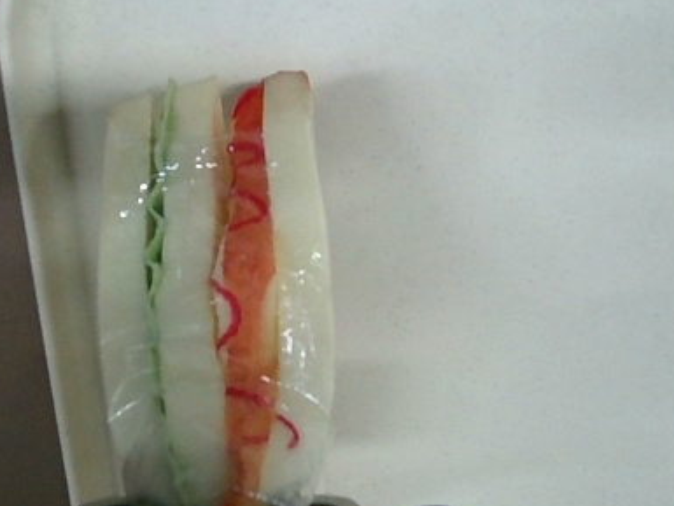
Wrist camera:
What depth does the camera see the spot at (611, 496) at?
around 24.4 centimetres
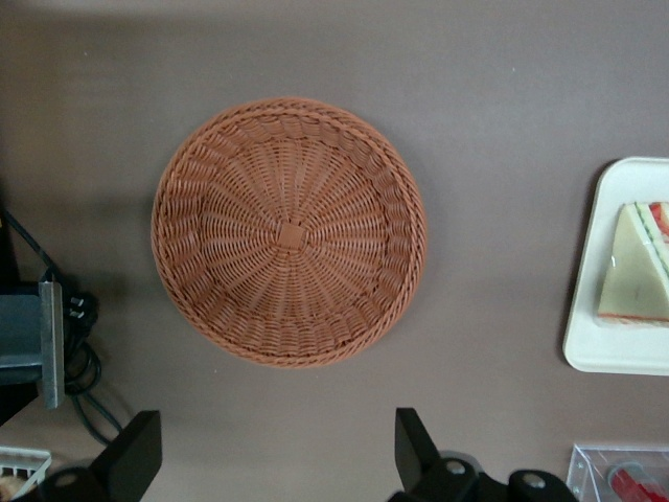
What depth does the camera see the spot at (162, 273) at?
around 44.2 centimetres
